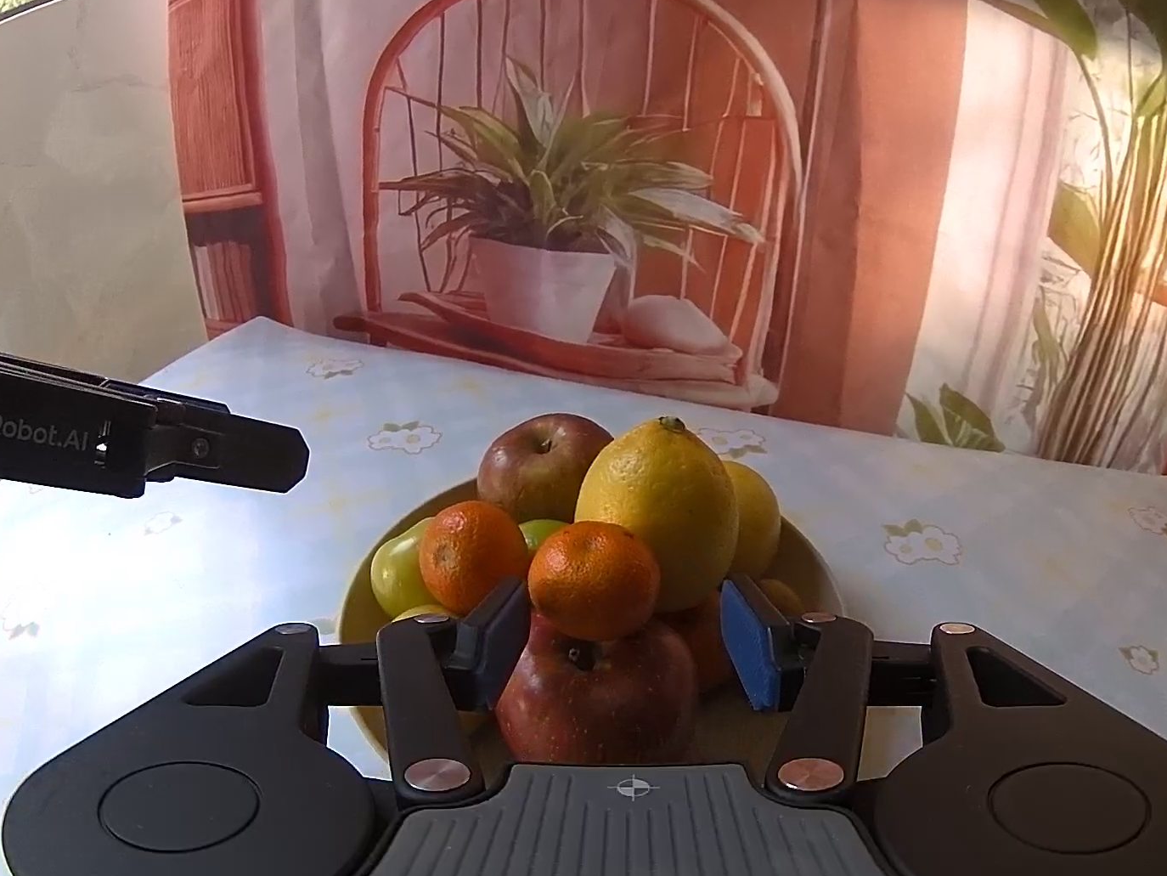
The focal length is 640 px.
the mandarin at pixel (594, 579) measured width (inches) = 1.4
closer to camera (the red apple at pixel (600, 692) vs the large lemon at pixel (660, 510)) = red apple
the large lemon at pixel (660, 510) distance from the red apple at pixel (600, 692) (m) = 0.056
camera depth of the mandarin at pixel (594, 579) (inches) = 6.4
